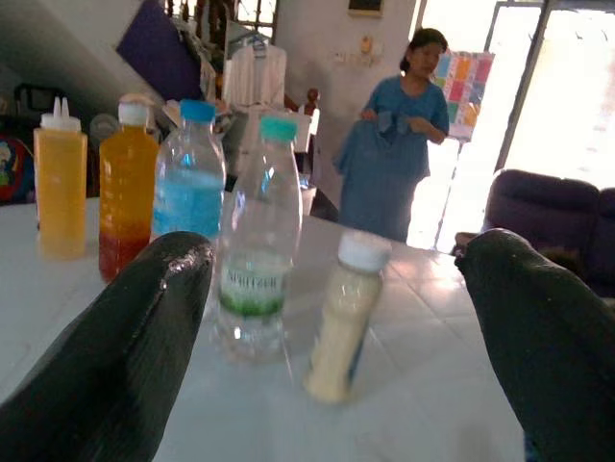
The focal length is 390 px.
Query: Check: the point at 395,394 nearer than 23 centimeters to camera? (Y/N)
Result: N
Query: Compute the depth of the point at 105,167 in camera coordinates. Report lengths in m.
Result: Its depth is about 0.382 meters.
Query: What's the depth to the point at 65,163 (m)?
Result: The depth is 0.440 meters.
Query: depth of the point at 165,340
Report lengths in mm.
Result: 69 millimeters.
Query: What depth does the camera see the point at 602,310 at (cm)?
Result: That's 6.4 centimeters.
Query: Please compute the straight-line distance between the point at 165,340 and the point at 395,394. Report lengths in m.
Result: Somewhere around 0.292 meters.
